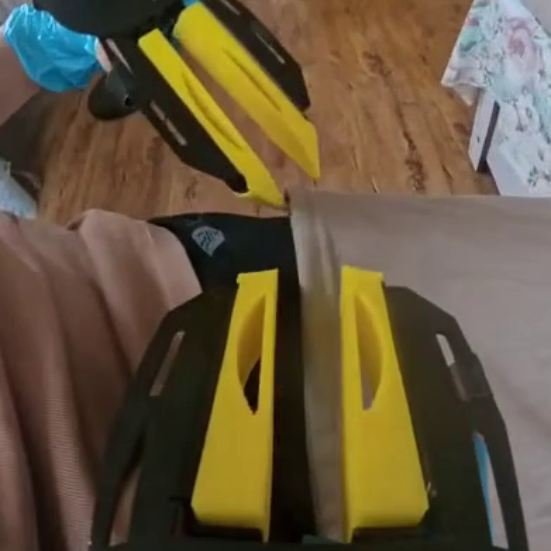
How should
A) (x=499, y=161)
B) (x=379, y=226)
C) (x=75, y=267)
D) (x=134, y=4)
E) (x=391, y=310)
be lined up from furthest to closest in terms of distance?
(x=499, y=161), (x=379, y=226), (x=75, y=267), (x=134, y=4), (x=391, y=310)

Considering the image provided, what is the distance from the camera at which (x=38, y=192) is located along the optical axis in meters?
1.625

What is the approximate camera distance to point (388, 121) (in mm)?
1304

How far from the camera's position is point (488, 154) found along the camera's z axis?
0.998 meters

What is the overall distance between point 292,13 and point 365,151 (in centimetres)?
107.4

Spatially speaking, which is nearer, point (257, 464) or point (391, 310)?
point (257, 464)

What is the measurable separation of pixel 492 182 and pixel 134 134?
1433 mm

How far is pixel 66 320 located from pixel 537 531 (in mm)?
291

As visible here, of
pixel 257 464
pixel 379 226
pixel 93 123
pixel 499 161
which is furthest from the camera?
pixel 93 123

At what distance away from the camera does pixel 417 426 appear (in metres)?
0.071

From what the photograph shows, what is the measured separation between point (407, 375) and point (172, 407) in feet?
0.165

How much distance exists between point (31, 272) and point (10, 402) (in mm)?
68

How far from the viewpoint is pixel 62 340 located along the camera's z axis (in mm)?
168

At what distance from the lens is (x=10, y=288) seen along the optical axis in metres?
0.162

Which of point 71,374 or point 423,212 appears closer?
point 71,374

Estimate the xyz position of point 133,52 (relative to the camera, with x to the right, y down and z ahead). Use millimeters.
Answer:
(-63, -96, 151)

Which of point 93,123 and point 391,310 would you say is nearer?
point 391,310

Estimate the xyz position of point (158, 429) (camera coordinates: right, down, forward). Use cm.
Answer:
(-2.3, 3.0, 7.3)

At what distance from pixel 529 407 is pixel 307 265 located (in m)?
0.168

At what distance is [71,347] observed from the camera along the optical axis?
174mm

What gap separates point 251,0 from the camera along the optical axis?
6.279 feet

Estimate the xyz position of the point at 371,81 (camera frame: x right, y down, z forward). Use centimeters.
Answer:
(36.7, -77.0, 141.8)

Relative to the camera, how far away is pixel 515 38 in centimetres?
60.6
